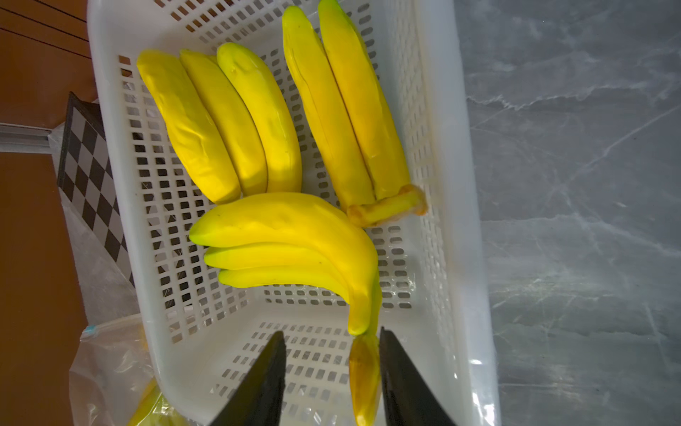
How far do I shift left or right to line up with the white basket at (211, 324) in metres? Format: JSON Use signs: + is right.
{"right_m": -0.128}
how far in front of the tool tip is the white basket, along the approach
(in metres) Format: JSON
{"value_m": 0.109}
